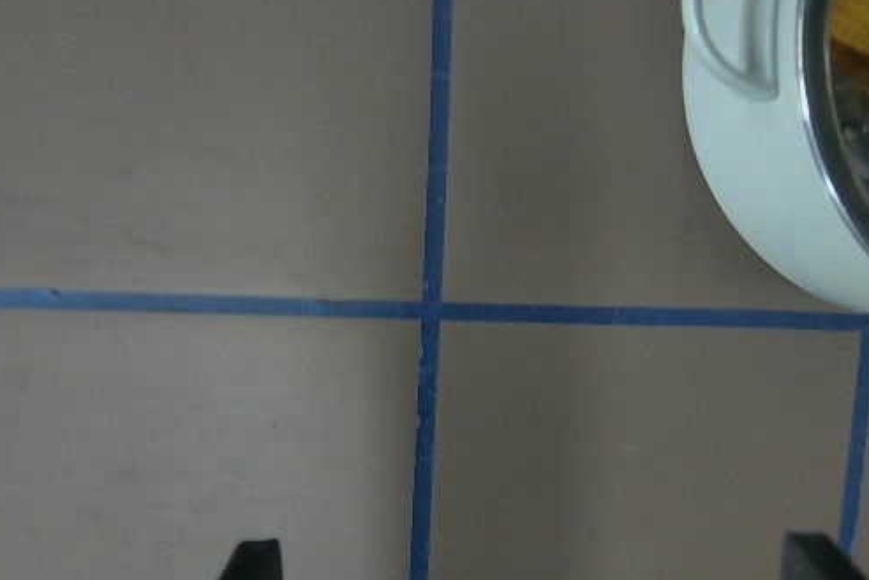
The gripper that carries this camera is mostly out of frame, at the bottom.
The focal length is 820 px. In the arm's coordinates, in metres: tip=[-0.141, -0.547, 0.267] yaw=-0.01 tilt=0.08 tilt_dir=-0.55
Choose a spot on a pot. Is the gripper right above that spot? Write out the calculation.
Pot: at (772, 207)
Going straight down, the gripper lands at: (450, 298)
Offset right in the image ≈ 0.130 m
Offset up in the image ≈ 0.052 m
Image right, in the arm's axes = (cos(yaw), sin(yaw)) = (cos(-0.01), sin(-0.01)) = (1.000, -0.010)
Image up, in the arm's axes = (-sin(yaw), cos(yaw)) = (0.010, 1.000)
Move = offset right × image right + offset up × image up = 0.130 × (1.000, -0.010) + 0.052 × (0.010, 1.000) = (0.131, 0.051) m
New position = tip + move = (-0.141, -0.547) + (0.131, 0.051) = (-0.010, -0.496) m
Distance to move = √(0.131² + 0.051²) = 0.141 m
Lined up (within 0.02 m)? 0.141 ≥ 0.02, so no
